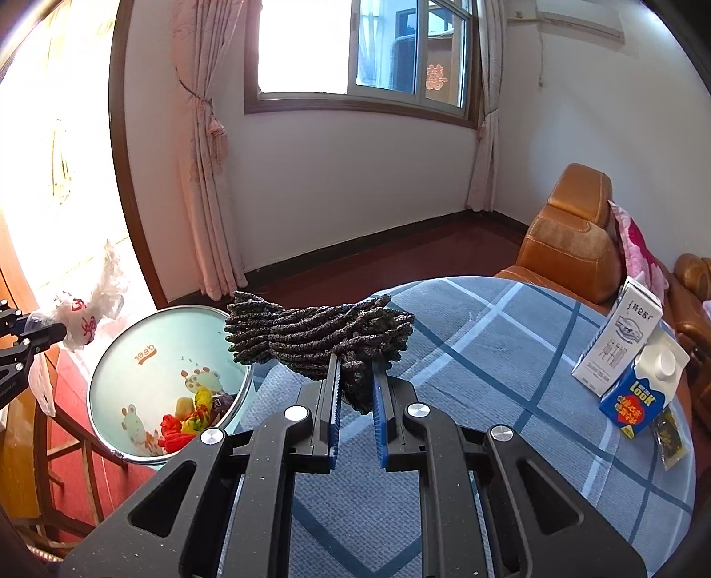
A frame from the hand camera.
If you stretched a string from the bin at <147, 356> straight to the blue checked tablecloth at <511, 356>, how long would it be in cm? Tell me briefly. The distance is about 47.8 centimeters.
Compare the depth of the blue checked tablecloth at <511, 356> and the bin at <147, 356>. Which is farther? Tell me briefly. The more distant is the bin.
How far is pixel <504, 193> from where the picture was taken in cm? Tell me briefly. It's about 212.4 centimeters away.
Pixel <488, 250> is how far from the camera in cm? Tell me briefly. Close to 190.5 centimeters.
